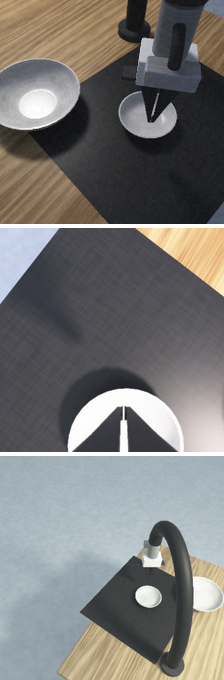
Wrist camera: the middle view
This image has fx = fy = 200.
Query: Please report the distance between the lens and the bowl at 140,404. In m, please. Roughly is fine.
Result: about 0.22 meters
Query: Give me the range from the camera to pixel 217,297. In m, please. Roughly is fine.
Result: about 0.23 meters
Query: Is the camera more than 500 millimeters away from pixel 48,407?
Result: no
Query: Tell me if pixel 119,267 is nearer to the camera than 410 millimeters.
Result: yes
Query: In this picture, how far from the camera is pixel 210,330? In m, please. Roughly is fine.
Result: about 0.23 meters
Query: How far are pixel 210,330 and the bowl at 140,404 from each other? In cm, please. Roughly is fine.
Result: about 12 centimeters
